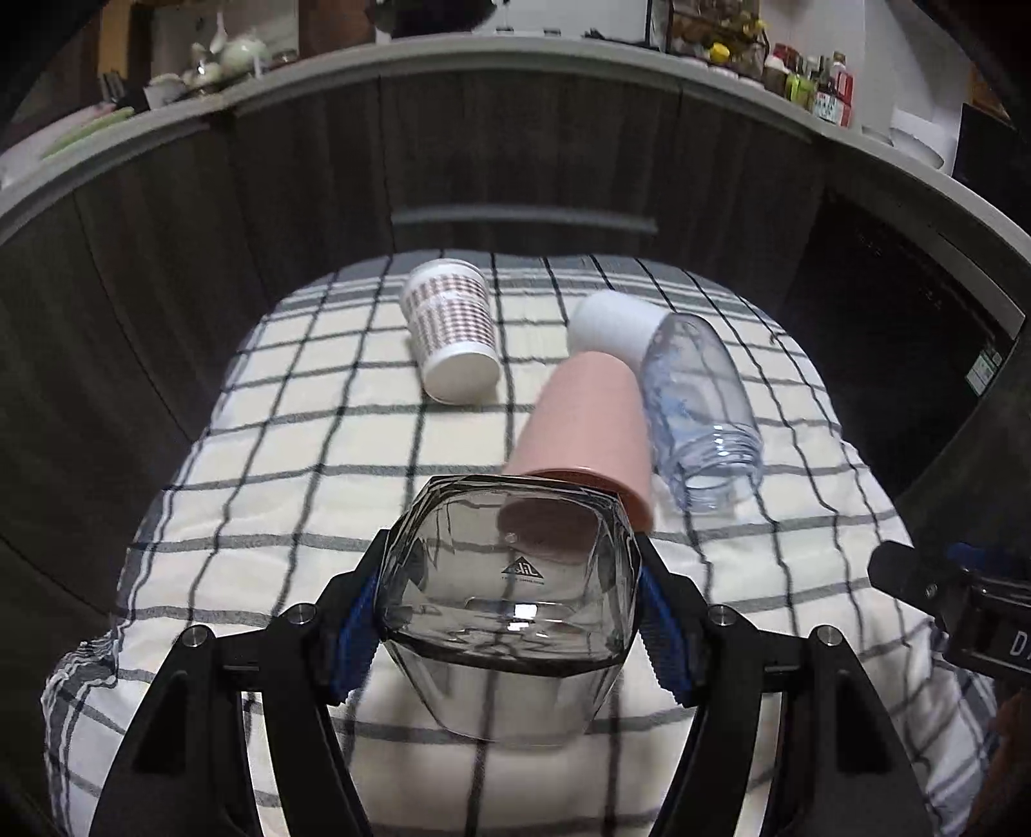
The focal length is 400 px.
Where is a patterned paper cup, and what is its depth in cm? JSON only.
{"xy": [452, 329], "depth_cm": 24.6}
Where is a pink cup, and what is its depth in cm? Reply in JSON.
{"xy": [585, 434], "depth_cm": 16.8}
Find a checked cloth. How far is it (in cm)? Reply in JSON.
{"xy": [323, 437], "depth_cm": 25.0}
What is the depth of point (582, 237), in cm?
79.6
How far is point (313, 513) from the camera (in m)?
0.211
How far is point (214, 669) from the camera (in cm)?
5.3
